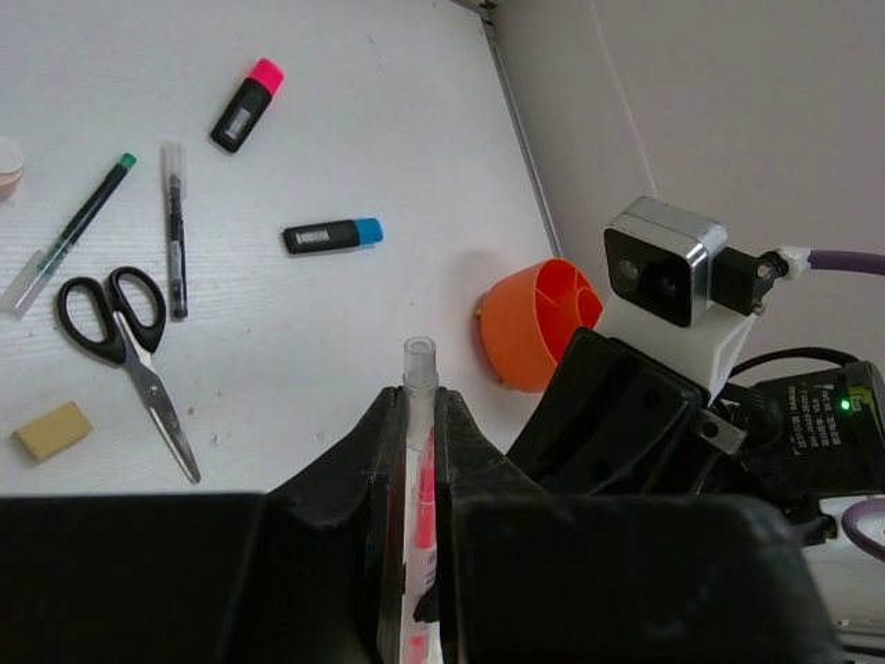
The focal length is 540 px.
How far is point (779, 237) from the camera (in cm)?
68.0
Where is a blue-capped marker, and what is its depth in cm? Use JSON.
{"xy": [329, 235], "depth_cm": 49.4}
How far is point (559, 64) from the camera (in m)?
0.830
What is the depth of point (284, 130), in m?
0.504
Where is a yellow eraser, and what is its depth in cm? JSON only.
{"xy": [53, 432], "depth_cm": 31.4}
